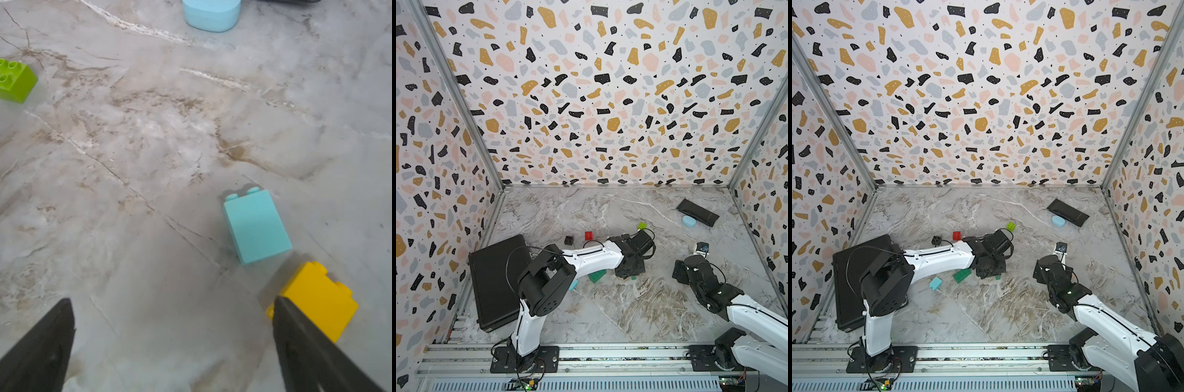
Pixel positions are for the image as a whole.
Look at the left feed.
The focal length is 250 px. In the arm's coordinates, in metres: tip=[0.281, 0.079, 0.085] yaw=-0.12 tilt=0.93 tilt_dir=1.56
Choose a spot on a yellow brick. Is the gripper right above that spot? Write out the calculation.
Yellow brick: at (319, 302)
Going straight down, the gripper lands at: (192, 308)
Error right in the picture ≈ 0.073 m
Error up in the picture ≈ 0.004 m
Picture right, in the arm's axes = (cos(yaw), sin(yaw)) = (cos(-0.12), sin(-0.12)) = (0.993, -0.120)
Picture up, in the arm's axes = (-sin(yaw), cos(yaw)) = (0.120, 0.993)
Move = error right * picture right + error up * picture up = 0.073 * (0.993, -0.120) + 0.004 * (0.120, 0.993) = (0.073, -0.005) m
Target = tip + move = (0.281, 0.079) + (0.073, -0.005) = (0.354, 0.074) m
Length of the move = sqrt(0.073^2 + (-0.005)^2) = 0.073 m
Lined up (within 0.02 m)? 0.073 >= 0.02, so no
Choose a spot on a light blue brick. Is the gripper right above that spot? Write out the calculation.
Light blue brick: at (256, 226)
Going straight down, the gripper lands at: (192, 308)
Error right in the picture ≈ 0.043 m
Error up in the picture ≈ 0.045 m
Picture right, in the arm's axes = (cos(yaw), sin(yaw)) = (cos(-0.12), sin(-0.12)) = (0.993, -0.120)
Picture up, in the arm's axes = (-sin(yaw), cos(yaw)) = (0.120, 0.993)
Move = error right * picture right + error up * picture up = 0.043 * (0.993, -0.120) + 0.045 * (0.120, 0.993) = (0.048, 0.040) m
Target = tip + move = (0.281, 0.079) + (0.048, 0.040) = (0.329, 0.119) m
Length of the move = sqrt(0.048^2 + 0.040^2) = 0.062 m
Lined up (within 0.02 m)? 0.062 >= 0.02, so no
